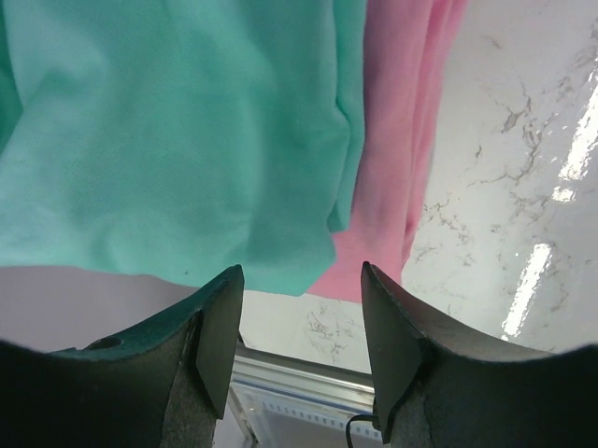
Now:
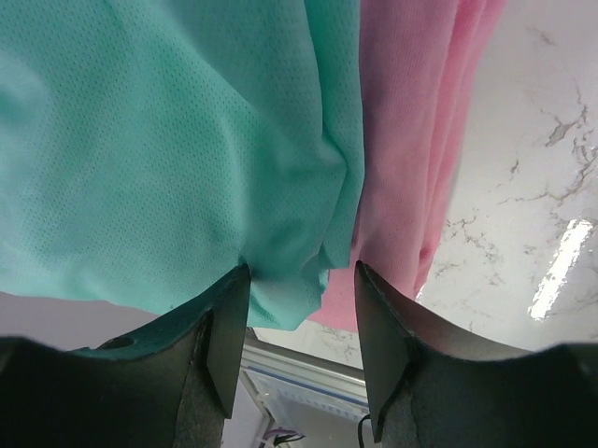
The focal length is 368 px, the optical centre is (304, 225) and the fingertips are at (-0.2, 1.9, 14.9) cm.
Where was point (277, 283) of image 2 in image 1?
[288, 248]
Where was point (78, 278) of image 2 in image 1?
[105, 240]
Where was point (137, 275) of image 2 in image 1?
[160, 238]
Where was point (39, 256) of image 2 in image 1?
[73, 217]
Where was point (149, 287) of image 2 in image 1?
[169, 250]
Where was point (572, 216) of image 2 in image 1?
[527, 194]
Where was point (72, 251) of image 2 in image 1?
[104, 212]
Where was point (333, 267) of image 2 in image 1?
[340, 225]
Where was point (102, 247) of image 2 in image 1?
[131, 209]
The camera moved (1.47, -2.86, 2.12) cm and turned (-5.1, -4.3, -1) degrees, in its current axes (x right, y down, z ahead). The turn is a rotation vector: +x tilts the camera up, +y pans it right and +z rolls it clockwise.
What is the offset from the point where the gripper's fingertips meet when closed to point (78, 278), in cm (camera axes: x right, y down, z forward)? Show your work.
In image 1: (105, 240)
Lens distortion: small
Corrected for the turn = (105, 240) rotated by (5.1, 4.3, 1) degrees = (139, 204)
Shift in y = 204 - 278 = -74 px
Pixels from centre = 204 - 225 = -21 px
Depth = (focal length * move down - pixels from centre * move ahead) / shift = (368 * (-2.86) - (-21) * 2.12) / (-74) = (-1052.48 - (-44.52)) / (-74) = -1007.96 / (-74) = 13.6 cm
Right of the camera ≈ -8.5 cm
Down from the camera ≈ 2.0 cm
From the fingertips = (right, down, depth) - fingertips = (-8.5, 2.0, 13.6) - (-0.2, 1.9, 14.9) = (-8.3, 0.1, -1.3) cm
Between the fingers? no
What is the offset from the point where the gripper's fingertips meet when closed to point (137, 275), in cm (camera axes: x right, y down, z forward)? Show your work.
In image 1: (160, 238)
Lens distortion: small
Corrected for the turn = (160, 238) rotated by (5.1, 4.3, 1) degrees = (191, 203)
Shift in y = 203 - 275 = -72 px
Pixels from centre = 203 - 225 = -22 px
Depth = (focal length * move down - pixels from centre * move ahead) / shift = (368 * (-2.86) - (-22) * 2.12) / (-72) = (-1052.48 - (-46.64)) / (-72) = -1005.84 / (-72) = 14.0 cm
Right of the camera = (x - centre x) * depth / focal length = (137 - 304) * 14.0 / 368 = -6.4 cm
Down from the camera = (y - centre y) * depth / focal length = (275 - 225) * 14.0 / 368 = 1.9 cm
From the fingertips = (right, down, depth) - fingertips = (-6.4, 1.9, 14.0) - (-0.2, 1.9, 14.9) = (-6.2, 0.0, -0.9) cm
Between the fingers? no
